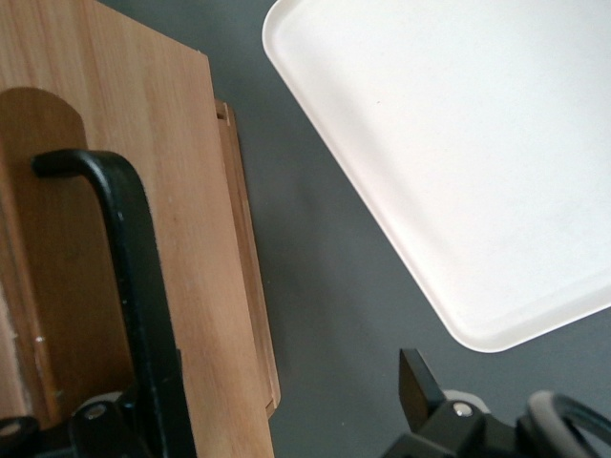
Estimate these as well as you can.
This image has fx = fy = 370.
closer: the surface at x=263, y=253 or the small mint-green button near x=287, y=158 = no small mint-green button in this image
the handle near x=135, y=287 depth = 0.109 m
the surface at x=407, y=175–the surface at x=357, y=154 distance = 0.051 m
